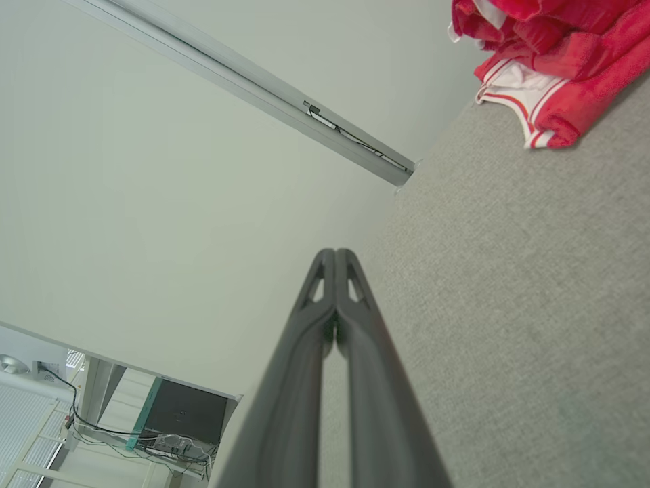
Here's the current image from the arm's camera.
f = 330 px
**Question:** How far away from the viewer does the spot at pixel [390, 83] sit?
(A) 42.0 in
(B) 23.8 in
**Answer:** B

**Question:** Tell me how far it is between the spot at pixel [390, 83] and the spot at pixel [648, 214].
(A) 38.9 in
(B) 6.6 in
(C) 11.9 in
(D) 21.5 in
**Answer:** D

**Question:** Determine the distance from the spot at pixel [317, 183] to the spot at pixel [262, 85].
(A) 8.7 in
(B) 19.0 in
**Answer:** A

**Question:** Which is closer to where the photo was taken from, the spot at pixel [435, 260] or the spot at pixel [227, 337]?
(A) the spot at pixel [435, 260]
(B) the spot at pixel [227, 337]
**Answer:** A

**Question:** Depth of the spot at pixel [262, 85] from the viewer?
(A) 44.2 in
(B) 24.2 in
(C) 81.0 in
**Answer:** B

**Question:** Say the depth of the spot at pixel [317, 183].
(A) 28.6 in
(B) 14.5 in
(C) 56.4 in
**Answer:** A

